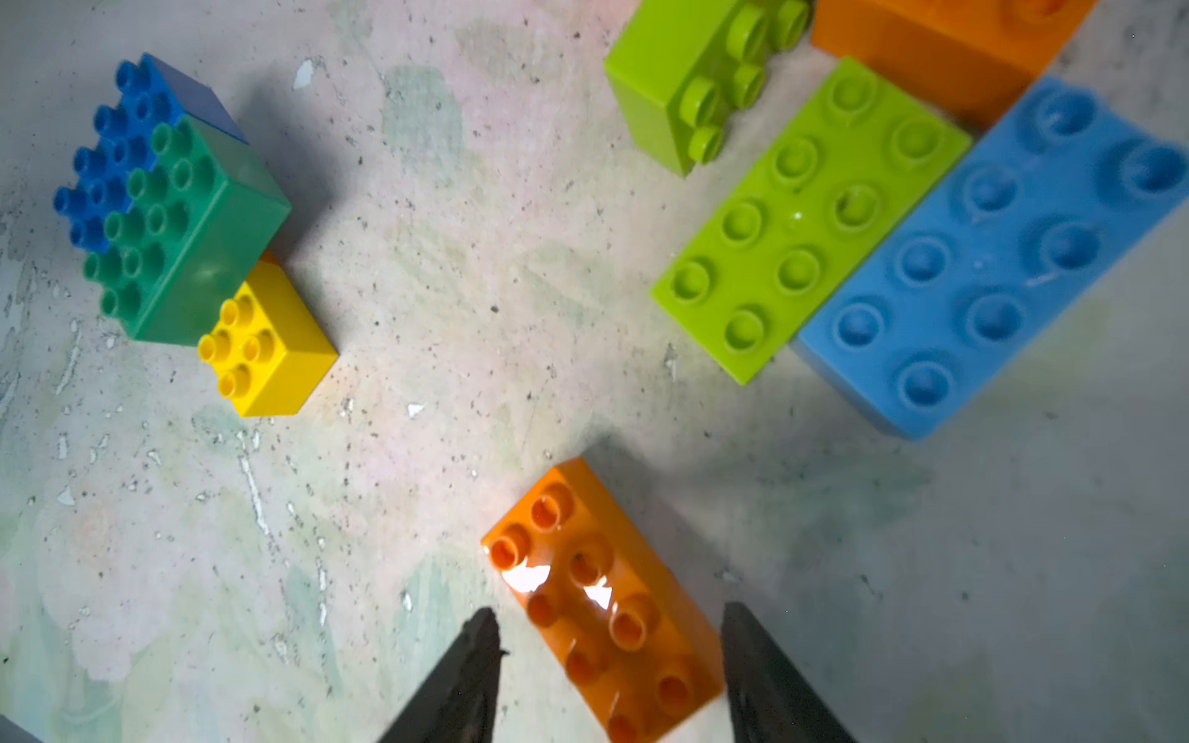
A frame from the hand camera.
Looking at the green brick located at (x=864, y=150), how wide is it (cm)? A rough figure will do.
3 centimetres
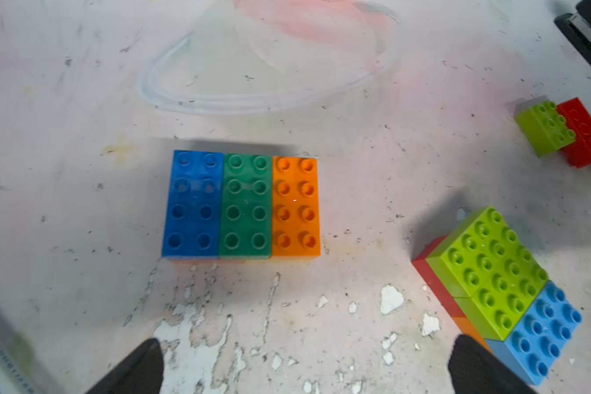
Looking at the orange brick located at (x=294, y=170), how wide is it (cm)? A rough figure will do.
3 centimetres
